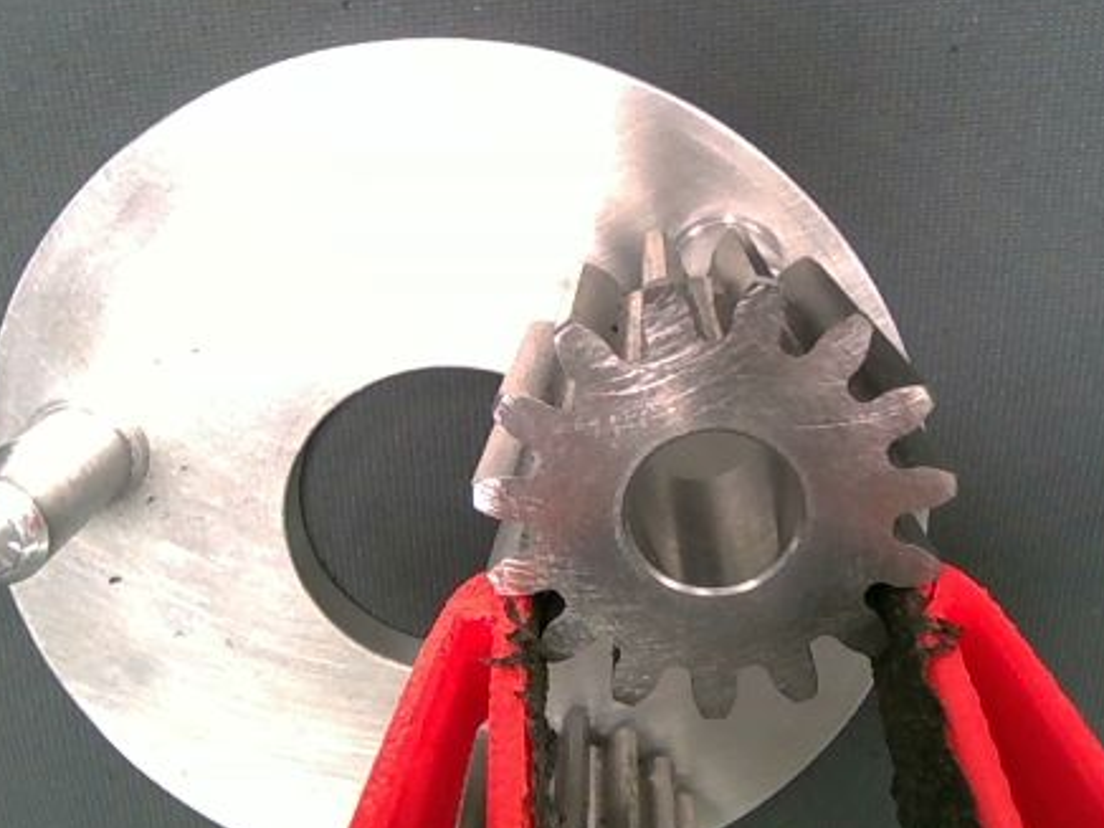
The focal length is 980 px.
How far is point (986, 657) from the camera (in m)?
0.079
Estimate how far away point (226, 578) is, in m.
0.144
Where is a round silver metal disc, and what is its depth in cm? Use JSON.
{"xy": [365, 213], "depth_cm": 12.8}
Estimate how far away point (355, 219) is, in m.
0.128
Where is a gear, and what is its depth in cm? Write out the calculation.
Pixel: (629, 472)
Edges: (547, 631), (872, 326)
Size in the image = sqrt((872 - 547)^2 + (631 - 326)^2) = 446 px
Actual size: about 3.8 cm
Distance = focal length * actual size / size in the image = 980 * 3.8 / 446 = 8.3 cm
